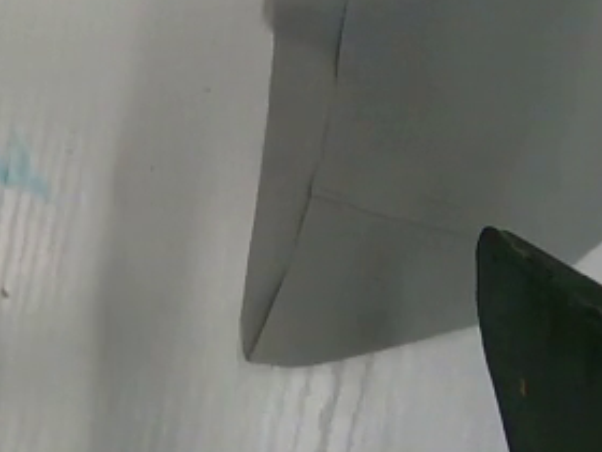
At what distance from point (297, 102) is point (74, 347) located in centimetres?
8.3

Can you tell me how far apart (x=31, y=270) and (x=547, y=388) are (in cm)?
13.7

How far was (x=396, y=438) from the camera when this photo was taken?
223mm

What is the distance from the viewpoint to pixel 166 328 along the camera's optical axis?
0.215m

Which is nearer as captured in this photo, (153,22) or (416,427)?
(153,22)

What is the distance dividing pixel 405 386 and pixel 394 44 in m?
0.086

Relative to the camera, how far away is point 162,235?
0.211m

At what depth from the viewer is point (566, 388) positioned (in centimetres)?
10.8

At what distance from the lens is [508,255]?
13.2 centimetres

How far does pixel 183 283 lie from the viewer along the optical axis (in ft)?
0.699

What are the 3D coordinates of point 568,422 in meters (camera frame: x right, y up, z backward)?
(0.033, -0.024, -0.108)

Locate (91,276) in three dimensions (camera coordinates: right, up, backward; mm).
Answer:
(-52, -12, -211)

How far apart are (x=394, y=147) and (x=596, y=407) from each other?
118 mm

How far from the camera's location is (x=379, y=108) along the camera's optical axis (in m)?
0.207

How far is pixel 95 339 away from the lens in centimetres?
21.4

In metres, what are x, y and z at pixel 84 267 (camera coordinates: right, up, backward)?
(-0.054, -0.010, -0.211)

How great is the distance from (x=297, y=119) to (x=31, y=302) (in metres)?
0.080

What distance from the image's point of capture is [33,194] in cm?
20.7

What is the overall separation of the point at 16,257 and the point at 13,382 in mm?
32
